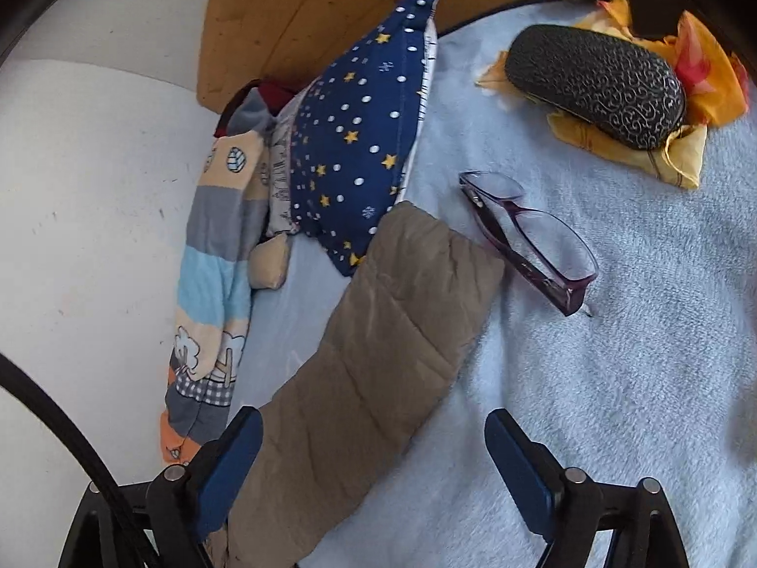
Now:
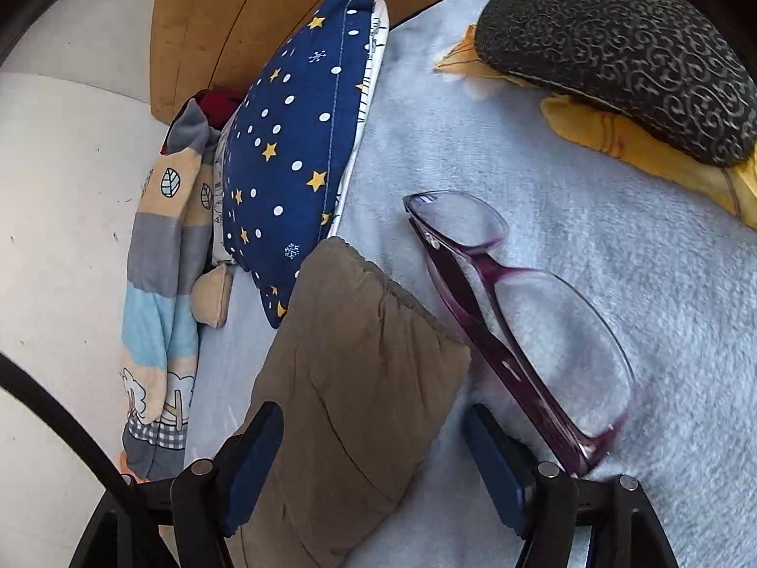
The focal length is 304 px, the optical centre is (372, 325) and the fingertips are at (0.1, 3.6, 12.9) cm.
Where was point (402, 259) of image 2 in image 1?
[455, 216]
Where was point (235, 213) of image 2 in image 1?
[314, 183]
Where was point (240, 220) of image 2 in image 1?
[321, 189]
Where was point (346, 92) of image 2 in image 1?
[409, 96]
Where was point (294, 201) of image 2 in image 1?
[372, 175]
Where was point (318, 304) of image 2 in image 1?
[400, 243]
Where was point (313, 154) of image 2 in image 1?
[387, 141]
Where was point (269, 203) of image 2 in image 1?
[351, 176]
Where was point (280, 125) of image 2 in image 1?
[360, 117]
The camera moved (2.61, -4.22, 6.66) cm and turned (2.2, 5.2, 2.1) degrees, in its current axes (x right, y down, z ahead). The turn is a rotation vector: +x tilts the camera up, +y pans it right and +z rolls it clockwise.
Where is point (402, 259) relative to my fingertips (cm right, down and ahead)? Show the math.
Match in image 1: (455, 216)
Lens distortion: too large to triangulate
Estimated depth ≈ 15.7 cm
Right of the camera = (x - centre x) * depth / focal length = (402 - 372) * 15.7 / 304 = 1.5 cm
Down from the camera = (y - centre y) * depth / focal length = (259 - 325) * 15.7 / 304 = -3.4 cm
From the fingertips = (right, down, depth) - fingertips = (1.5, -3.4, 15.7) - (0.1, 3.6, 12.9) = (1.4, -7.0, 2.8) cm
Is that point where the fingertips would close? no
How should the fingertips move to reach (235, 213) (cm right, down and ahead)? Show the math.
Match in image 1: (314, 183)
Lens distortion: too large to triangulate
Estimated depth ≈ 24.6 cm
Right of the camera ≈ -12.6 cm
Down from the camera ≈ -10.4 cm
From the fingertips = (right, down, depth) - fingertips = (-12.6, -10.4, 24.6) - (0.1, 3.6, 12.9) = (-12.7, -14.0, 11.7) cm
Is that point where the fingertips would close? no
